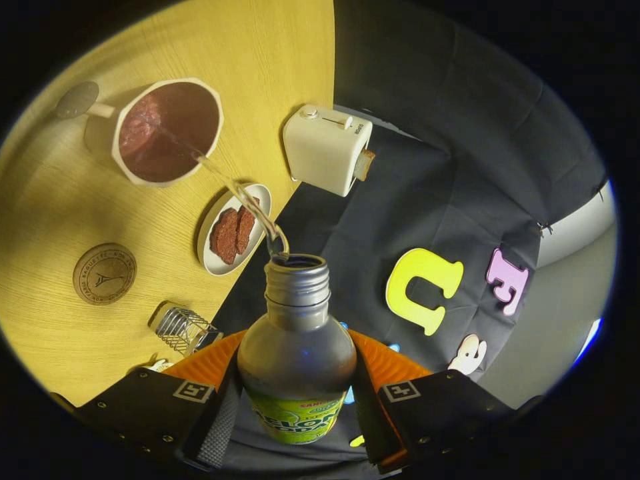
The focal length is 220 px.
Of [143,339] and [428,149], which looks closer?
[143,339]

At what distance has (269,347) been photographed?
8.8 cm

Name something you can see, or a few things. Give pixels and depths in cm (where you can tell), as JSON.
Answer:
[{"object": "round cork coaster", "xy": [105, 274]}, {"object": "wooden table", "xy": [49, 200]}, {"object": "white oval plate", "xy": [215, 260], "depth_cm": 37.7}, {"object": "white angular cup", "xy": [169, 130]}, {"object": "white toaster", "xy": [327, 148], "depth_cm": 37.1}, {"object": "small wire rack", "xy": [182, 328]}]

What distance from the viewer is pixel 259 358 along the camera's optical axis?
0.086 meters

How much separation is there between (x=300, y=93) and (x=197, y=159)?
0.372m

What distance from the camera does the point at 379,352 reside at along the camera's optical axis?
0.105 m

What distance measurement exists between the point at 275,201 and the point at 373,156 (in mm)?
289

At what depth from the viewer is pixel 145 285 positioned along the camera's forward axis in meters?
0.228

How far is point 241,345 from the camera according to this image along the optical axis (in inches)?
3.94

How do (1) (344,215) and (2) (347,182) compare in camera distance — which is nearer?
(2) (347,182)

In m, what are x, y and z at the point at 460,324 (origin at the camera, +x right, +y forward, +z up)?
(0.578, 0.688, -0.377)

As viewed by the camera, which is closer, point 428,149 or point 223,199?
point 223,199

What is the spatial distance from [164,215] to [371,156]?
40.6 cm

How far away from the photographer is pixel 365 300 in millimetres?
665

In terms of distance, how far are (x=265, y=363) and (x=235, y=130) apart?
12.77 inches

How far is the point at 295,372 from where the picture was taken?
0.080 metres

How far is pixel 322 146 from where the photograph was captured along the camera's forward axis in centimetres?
37.2

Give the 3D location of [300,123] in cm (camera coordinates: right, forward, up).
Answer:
(-3.2, 35.5, 25.3)
